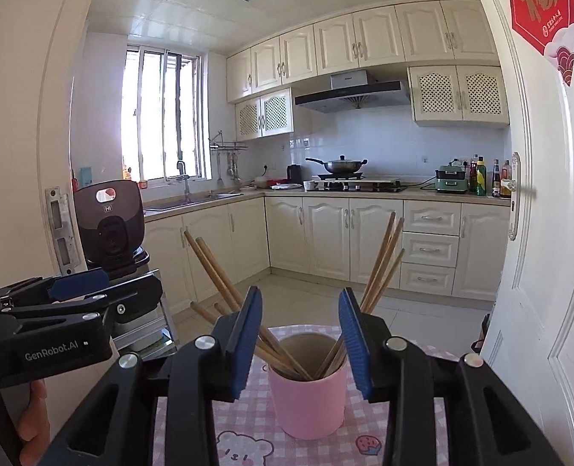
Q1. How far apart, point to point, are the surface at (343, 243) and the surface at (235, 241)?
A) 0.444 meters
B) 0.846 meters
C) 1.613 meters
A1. B)

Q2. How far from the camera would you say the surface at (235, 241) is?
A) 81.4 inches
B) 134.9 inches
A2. A)

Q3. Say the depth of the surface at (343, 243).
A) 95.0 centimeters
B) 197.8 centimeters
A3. B)

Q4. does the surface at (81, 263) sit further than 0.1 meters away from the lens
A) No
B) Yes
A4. B)

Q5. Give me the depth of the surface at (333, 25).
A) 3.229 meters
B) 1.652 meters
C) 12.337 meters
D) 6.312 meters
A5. B)

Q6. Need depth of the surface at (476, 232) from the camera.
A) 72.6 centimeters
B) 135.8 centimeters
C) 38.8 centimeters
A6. B)

